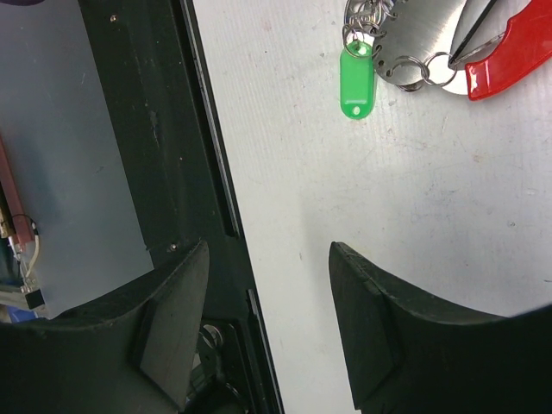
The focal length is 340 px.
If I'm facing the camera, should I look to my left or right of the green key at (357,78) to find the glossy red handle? Left.
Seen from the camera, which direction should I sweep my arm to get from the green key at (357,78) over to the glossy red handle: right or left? Right.
